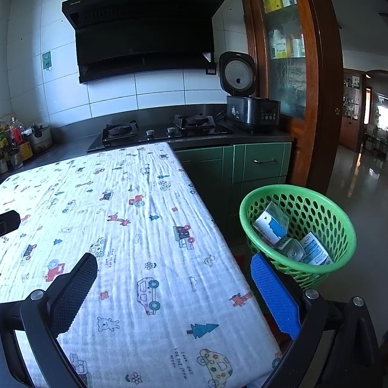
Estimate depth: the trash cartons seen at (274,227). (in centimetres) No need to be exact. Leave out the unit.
36
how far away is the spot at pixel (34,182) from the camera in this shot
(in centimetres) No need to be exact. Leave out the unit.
51
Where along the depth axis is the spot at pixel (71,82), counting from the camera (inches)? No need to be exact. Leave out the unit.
37
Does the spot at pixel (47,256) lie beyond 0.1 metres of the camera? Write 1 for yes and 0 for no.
1
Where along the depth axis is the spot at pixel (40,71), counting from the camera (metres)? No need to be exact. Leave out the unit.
0.81
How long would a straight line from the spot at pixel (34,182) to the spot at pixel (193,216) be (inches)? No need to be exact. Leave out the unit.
23
